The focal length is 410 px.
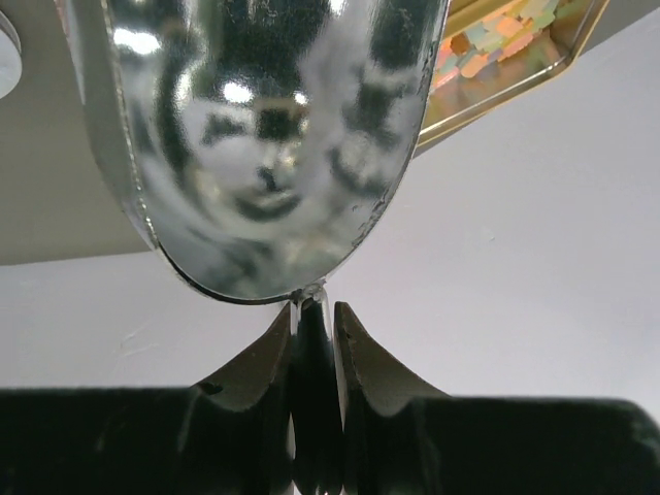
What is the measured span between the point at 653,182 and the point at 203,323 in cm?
67.5

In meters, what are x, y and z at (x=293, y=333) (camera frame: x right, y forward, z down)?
(-0.010, 0.106, 0.022)

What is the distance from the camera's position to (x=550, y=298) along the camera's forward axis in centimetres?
57.7

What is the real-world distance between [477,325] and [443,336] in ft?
0.205

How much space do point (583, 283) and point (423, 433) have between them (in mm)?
622

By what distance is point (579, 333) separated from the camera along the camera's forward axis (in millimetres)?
560

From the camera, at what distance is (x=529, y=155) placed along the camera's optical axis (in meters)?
0.574

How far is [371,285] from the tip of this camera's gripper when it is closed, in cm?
60.9

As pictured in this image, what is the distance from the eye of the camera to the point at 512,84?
416 millimetres

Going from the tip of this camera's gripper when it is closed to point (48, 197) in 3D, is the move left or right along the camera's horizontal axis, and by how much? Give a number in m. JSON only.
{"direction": "left", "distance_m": 0.256}

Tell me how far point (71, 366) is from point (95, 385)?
0.039 m

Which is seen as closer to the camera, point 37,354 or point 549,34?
point 549,34

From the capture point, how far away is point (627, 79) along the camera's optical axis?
1.641ft

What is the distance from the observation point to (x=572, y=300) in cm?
56.1

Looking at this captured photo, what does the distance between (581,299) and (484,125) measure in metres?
0.286

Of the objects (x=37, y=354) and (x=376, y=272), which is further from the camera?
(x=376, y=272)

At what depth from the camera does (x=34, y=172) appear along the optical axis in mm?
326

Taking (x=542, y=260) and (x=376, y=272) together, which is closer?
(x=542, y=260)

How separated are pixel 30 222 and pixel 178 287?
289 mm

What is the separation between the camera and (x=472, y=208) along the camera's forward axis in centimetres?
62.8

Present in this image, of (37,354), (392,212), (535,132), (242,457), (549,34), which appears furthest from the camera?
(392,212)

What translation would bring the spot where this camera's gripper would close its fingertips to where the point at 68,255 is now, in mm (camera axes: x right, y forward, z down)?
(-333, 367, -15)

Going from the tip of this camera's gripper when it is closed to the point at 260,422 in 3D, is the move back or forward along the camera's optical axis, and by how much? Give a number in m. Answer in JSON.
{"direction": "back", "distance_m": 0.100}

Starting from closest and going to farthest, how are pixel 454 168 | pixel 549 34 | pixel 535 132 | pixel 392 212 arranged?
pixel 549 34 < pixel 535 132 < pixel 454 168 < pixel 392 212

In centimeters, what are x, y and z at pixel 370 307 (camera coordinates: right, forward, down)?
(7.6, 75.8, 10.6)

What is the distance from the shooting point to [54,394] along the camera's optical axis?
3.4 centimetres

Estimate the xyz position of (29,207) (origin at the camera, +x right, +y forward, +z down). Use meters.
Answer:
(-0.282, 0.374, -0.040)
